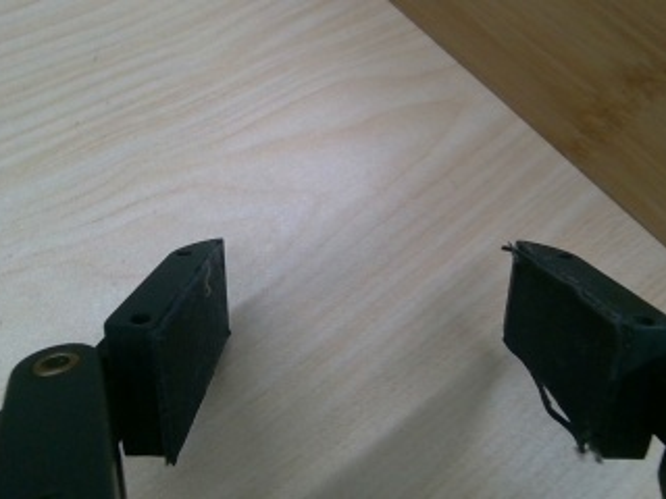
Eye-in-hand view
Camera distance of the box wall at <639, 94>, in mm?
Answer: Somewhere near 110 millimeters.
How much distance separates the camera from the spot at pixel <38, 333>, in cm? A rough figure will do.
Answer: It's about 10 centimeters away.
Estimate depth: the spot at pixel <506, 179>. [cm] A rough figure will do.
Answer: It's roughly 13 centimeters from the lens.
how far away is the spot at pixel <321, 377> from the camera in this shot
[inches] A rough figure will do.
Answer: 4 inches, roughly.
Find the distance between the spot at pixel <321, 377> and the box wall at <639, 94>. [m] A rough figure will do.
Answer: Roughly 0.10 meters.
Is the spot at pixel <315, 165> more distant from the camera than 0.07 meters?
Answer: Yes.
